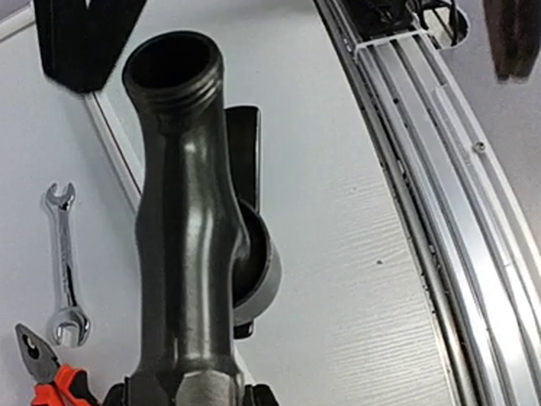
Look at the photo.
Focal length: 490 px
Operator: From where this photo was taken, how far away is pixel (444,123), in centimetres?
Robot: 49 centimetres
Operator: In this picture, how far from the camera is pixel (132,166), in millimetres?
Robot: 493 millimetres
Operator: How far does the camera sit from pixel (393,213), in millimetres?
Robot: 462 millimetres
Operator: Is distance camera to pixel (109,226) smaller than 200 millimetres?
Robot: no
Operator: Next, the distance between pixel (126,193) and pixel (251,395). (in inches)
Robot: 17 inches
